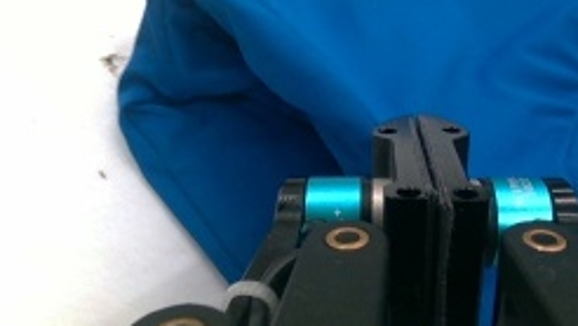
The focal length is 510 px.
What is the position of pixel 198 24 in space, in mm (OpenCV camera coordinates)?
(-27, -43, 163)

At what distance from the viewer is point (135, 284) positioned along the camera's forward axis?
5.81 inches

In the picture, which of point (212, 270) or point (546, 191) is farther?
point (212, 270)

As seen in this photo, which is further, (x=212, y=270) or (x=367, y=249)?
(x=212, y=270)

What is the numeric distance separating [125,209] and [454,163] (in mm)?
104

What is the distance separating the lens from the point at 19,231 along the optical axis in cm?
15.3

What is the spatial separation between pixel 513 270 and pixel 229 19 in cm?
10.1

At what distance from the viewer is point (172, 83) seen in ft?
0.56

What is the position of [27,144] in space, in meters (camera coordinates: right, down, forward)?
(-0.077, -0.006, 0.167)

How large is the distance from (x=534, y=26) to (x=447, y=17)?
1.49 inches

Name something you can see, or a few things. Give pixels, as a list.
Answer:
- folded sleeve [224,48]

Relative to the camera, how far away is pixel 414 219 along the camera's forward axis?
8.2cm

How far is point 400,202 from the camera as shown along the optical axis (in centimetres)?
8.1

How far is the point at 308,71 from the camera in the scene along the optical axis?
13.2 centimetres

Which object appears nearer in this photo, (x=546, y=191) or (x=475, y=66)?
(x=546, y=191)

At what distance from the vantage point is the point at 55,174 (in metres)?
0.16

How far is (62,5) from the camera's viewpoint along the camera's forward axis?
19.7 cm

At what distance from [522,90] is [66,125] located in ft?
0.52
